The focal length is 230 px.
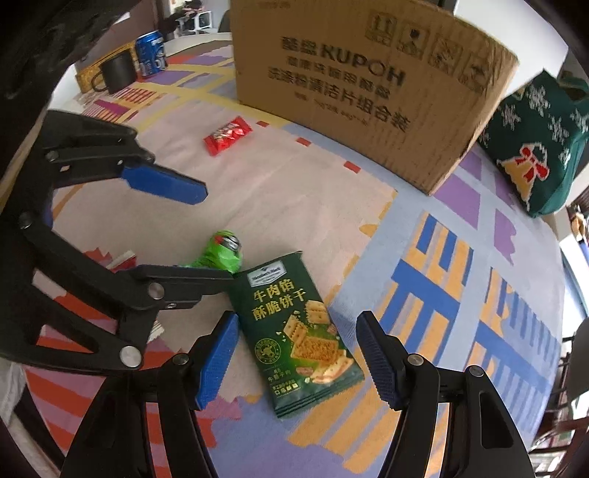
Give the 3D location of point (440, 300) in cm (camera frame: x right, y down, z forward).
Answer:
(10.2, 3.4, 13.8)

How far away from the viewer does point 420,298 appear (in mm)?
138

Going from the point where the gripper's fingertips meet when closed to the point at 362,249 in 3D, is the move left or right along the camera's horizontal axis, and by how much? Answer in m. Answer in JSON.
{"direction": "right", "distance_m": 0.043}

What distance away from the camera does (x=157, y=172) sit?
0.340 ft

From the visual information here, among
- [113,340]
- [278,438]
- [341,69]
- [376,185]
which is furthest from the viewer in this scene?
[376,185]

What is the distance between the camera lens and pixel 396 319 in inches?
5.18

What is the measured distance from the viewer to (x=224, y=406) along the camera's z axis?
0.104 meters

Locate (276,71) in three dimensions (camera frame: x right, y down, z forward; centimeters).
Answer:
(-2.0, -16.5, 15.7)

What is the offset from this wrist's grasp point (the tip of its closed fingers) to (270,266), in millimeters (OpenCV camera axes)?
(-17, -29, 1)

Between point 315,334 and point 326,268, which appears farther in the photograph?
point 326,268

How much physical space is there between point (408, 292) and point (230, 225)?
5.15 inches

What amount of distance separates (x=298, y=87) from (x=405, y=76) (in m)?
0.097

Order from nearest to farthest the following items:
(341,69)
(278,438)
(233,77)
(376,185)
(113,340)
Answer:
(113,340)
(278,438)
(341,69)
(376,185)
(233,77)

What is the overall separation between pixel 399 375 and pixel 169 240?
159mm

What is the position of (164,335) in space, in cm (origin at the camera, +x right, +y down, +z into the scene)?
(-8.4, 5.1, 11.9)

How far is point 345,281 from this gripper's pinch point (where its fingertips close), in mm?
36

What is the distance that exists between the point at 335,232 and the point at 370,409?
119 millimetres

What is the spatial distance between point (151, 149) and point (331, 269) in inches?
8.62

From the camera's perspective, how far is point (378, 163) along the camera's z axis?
18.4 cm

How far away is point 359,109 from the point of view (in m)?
0.149

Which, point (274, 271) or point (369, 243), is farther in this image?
point (369, 243)

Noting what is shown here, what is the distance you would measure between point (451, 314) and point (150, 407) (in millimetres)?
216

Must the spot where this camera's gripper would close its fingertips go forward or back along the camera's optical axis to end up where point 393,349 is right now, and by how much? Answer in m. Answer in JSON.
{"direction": "back", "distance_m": 0.048}

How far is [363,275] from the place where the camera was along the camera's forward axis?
143mm

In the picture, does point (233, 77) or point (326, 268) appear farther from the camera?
point (233, 77)

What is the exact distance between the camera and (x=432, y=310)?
0.442ft

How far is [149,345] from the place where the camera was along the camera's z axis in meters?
0.114
